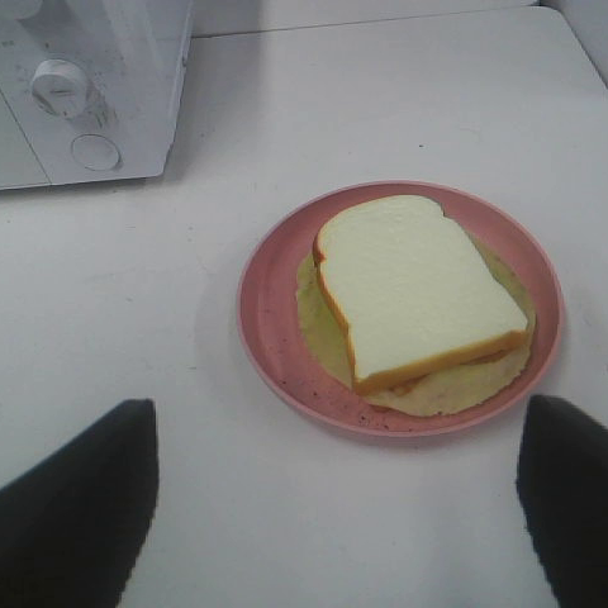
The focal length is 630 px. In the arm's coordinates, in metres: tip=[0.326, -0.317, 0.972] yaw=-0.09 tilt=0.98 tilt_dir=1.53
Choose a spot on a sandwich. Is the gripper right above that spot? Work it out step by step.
Sandwich: pixel (414, 289)
Going straight down, the gripper lands: below the picture
Error right in the picture ~ 0.040 m
Error up in the picture ~ 0.172 m
Picture right, in the arm's axes = (cos(yaw), sin(yaw)) = (cos(-0.09), sin(-0.09)) = (0.996, -0.090)
Picture up, in the arm's axes = (-sin(yaw), cos(yaw)) = (0.090, 0.996)
Move = error right * picture right + error up * picture up = 0.040 * (0.996, -0.090) + 0.172 * (0.090, 0.996) = (0.055, 0.168) m
New position = tip + move = (0.326, -0.317) + (0.055, 0.168) = (0.381, -0.149) m
Distance to move = sqrt(0.055**2 + 0.168**2) = 0.177 m
Lined up (within 0.02 m)? 0.177 >= 0.02, so no
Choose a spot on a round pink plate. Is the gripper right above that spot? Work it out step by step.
Round pink plate: pixel (272, 332)
Going straight down, the gripper lands: below the picture
Error right in the picture ~ -0.052 m
Error up in the picture ~ 0.172 m
Picture right, in the arm's axes = (cos(yaw), sin(yaw)) = (cos(-0.09), sin(-0.09)) = (0.996, -0.090)
Picture up, in the arm's axes = (-sin(yaw), cos(yaw)) = (0.090, 0.996)
Move = error right * picture right + error up * picture up = -0.052 * (0.996, -0.090) + 0.172 * (0.090, 0.996) = (-0.036, 0.176) m
New position = tip + move = (0.326, -0.317) + (-0.036, 0.176) = (0.290, -0.141) m
Distance to move = sqrt((-0.036)**2 + 0.176**2) = 0.180 m
Lined up (within 0.02 m)? 0.180 >= 0.02, so no
